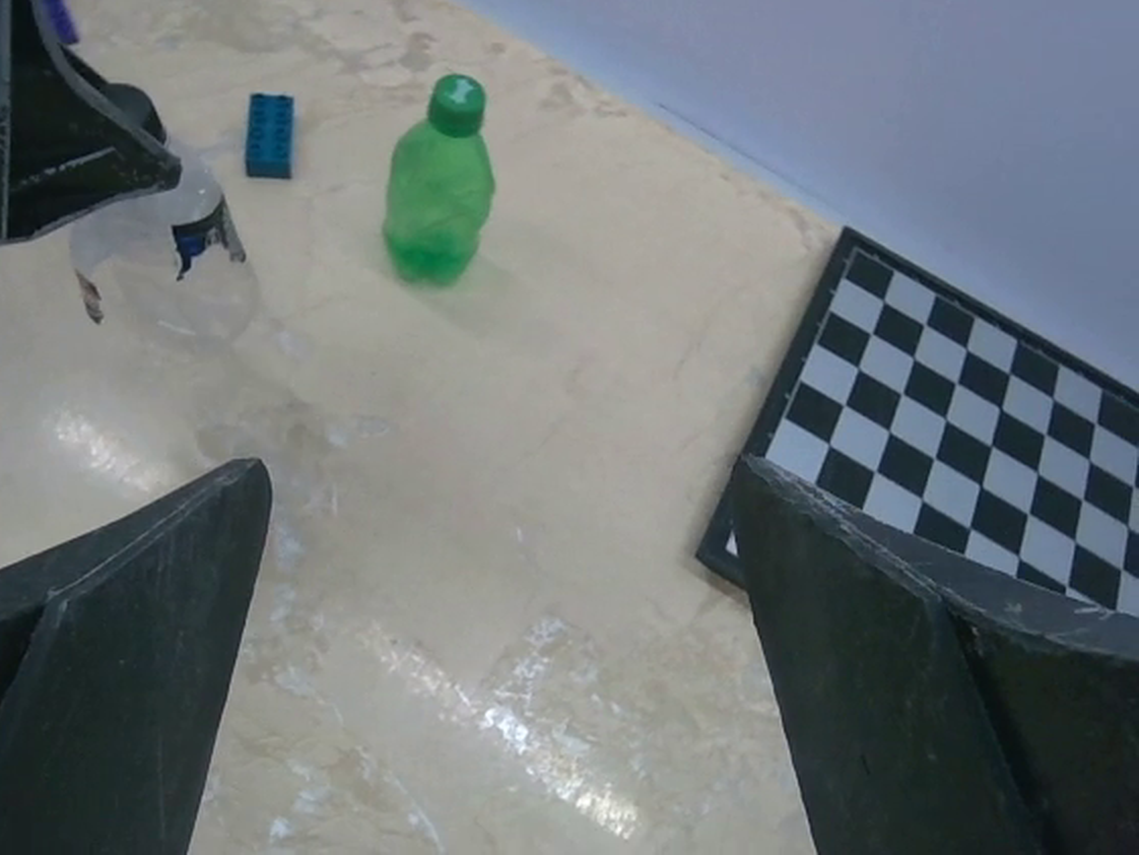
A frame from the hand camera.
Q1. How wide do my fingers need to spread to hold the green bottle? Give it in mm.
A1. About 63mm.

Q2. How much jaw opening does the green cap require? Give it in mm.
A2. About 28mm.

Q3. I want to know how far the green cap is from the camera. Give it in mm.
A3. About 427mm.

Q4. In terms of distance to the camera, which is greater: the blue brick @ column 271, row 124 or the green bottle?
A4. The blue brick.

